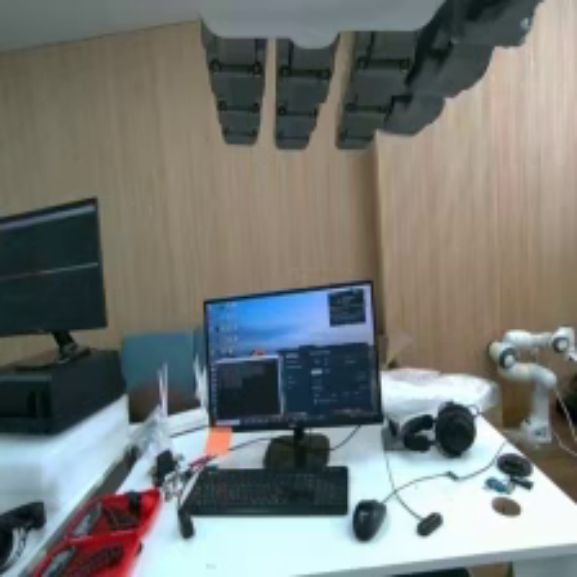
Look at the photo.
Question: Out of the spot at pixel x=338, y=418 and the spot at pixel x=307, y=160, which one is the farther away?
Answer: spot at pixel x=307, y=160

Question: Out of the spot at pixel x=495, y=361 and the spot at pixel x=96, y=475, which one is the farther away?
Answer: spot at pixel x=495, y=361

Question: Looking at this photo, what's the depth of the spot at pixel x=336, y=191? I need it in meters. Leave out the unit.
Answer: 2.76

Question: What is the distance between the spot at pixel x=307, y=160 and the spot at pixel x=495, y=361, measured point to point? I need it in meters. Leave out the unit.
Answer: 1.76

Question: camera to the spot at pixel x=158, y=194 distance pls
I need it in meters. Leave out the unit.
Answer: 2.80

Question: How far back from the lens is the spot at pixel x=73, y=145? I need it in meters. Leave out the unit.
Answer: 2.79

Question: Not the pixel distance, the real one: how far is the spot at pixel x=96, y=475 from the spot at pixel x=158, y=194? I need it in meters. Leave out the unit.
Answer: 1.97

